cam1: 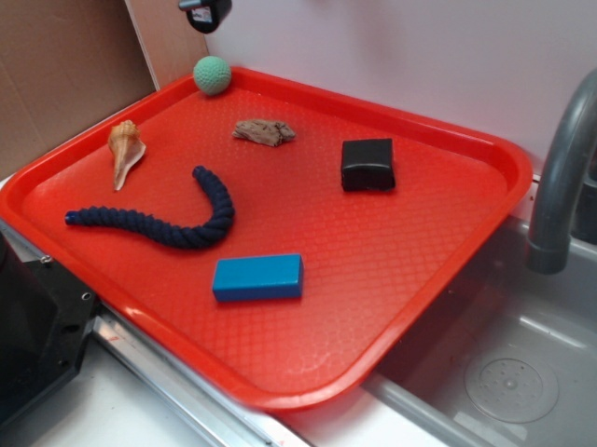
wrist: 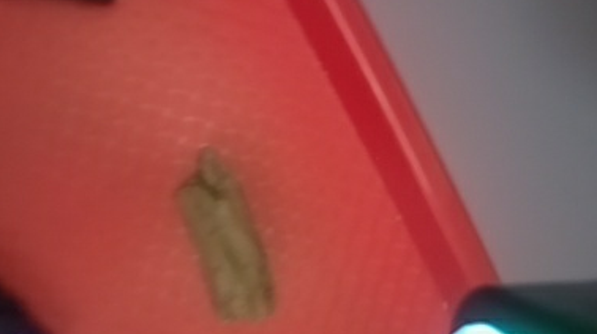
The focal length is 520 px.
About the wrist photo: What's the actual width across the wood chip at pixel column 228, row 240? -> About 0.9in
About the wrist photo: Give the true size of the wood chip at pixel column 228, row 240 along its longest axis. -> About 2.4in
